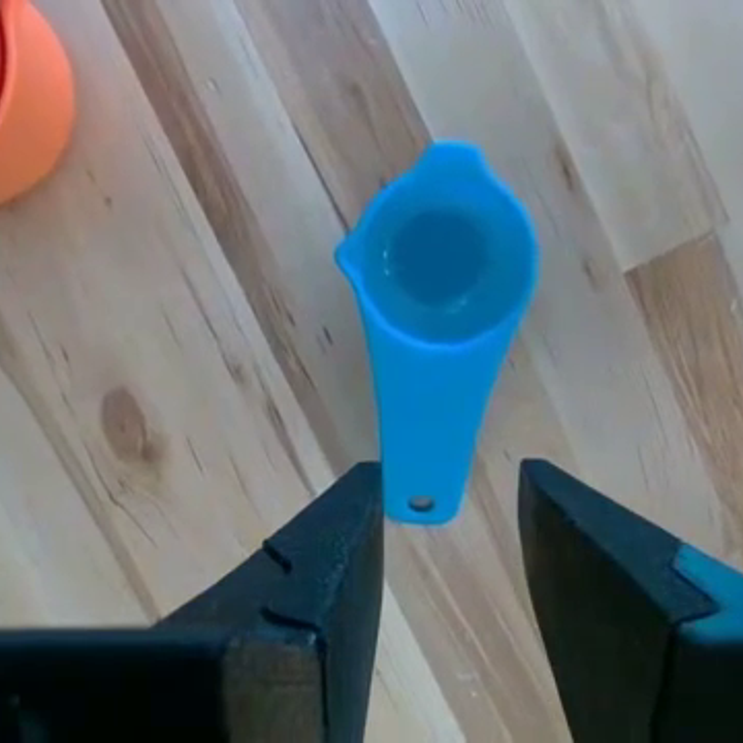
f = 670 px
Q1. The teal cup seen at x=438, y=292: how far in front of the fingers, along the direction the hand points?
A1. 13.7cm or so.

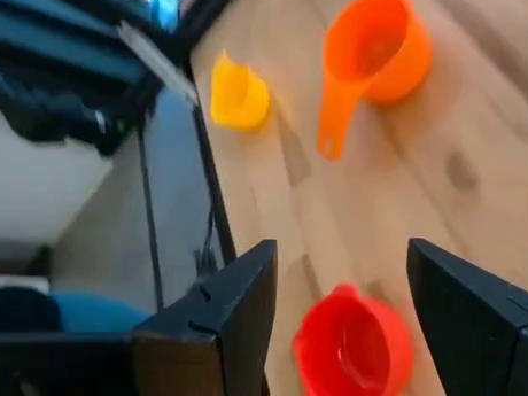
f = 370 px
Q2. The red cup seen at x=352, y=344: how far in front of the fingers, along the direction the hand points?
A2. 13.6cm or so.

